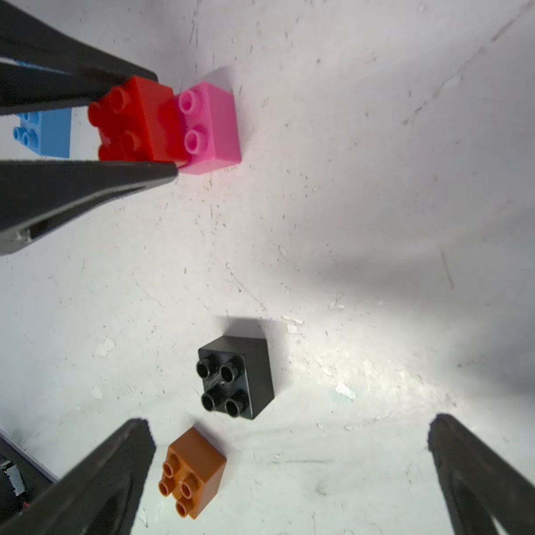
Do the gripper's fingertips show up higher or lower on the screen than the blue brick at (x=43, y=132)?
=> lower
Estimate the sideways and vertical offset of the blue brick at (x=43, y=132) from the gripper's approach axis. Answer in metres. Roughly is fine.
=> left by 0.17 m, up by 0.07 m
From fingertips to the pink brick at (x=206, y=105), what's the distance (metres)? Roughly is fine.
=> 0.12 m
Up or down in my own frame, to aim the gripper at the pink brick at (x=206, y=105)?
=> up
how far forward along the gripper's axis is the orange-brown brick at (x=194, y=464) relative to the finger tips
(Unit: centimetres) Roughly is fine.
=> 5 cm
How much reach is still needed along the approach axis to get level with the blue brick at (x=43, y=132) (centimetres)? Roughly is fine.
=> 16 cm
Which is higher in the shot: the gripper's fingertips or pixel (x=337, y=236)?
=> pixel (x=337, y=236)
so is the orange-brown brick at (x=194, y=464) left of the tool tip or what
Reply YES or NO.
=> YES
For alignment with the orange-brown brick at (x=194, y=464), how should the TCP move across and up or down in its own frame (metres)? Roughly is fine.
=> left by 0.06 m, down by 0.09 m
